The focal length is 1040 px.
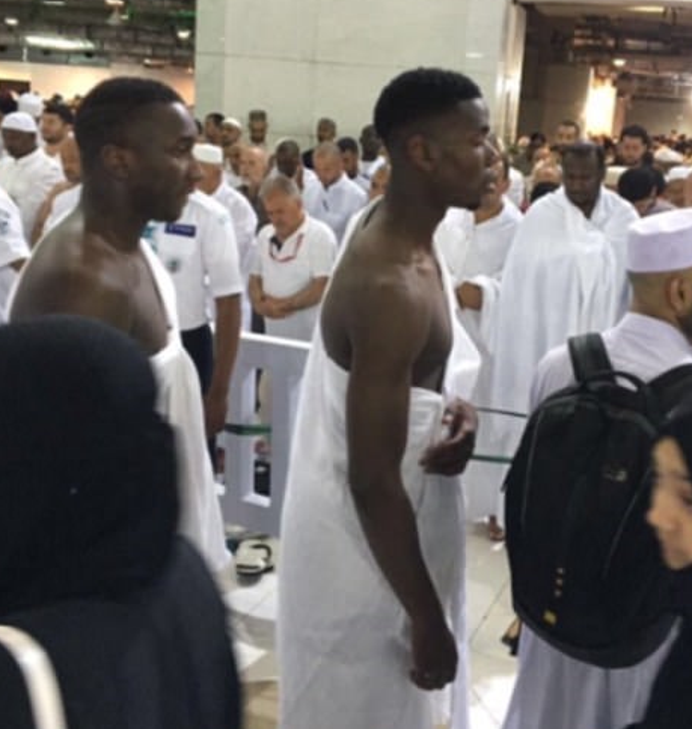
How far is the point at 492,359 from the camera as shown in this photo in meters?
5.12

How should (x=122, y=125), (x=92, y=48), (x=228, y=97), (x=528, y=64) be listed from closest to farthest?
1. (x=122, y=125)
2. (x=228, y=97)
3. (x=528, y=64)
4. (x=92, y=48)

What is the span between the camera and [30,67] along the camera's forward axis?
81.2 feet

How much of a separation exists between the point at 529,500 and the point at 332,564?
0.42 m

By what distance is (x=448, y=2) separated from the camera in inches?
423

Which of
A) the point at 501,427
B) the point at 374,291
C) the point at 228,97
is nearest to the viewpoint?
the point at 374,291

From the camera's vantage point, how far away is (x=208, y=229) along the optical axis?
168 inches

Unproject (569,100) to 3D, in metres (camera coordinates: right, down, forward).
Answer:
(3.72, -4.41, 17.47)

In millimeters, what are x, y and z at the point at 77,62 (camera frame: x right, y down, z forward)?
(-6263, -7056, 25020)

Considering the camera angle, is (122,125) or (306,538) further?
(122,125)

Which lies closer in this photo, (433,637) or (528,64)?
(433,637)

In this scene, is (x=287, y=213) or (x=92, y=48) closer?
(x=287, y=213)

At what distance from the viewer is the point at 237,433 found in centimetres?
413

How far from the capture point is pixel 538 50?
16.6m

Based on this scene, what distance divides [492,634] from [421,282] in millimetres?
2300

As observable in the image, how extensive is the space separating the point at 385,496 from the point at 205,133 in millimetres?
7825

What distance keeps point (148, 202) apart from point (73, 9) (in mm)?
19418

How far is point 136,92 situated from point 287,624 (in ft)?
4.39

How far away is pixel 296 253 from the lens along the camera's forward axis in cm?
540

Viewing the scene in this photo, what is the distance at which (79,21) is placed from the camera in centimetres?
2264

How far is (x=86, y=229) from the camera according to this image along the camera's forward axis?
2.41m

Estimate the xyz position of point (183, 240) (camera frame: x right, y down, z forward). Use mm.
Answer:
(-658, -502, 4286)

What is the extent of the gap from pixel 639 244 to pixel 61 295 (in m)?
1.20
